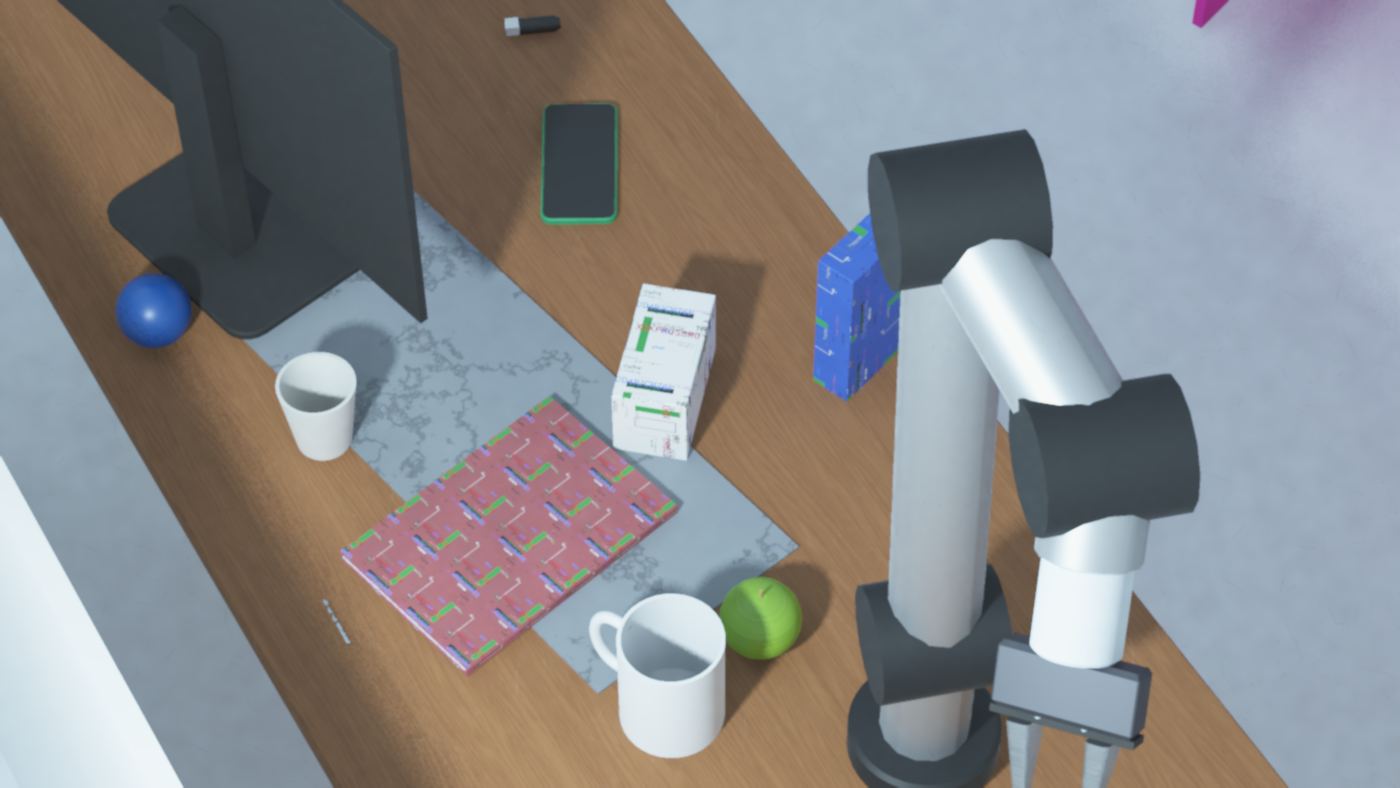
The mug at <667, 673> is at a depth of 2.65m.
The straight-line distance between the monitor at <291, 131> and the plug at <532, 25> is 0.44m.
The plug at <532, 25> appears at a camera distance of 3.09m.
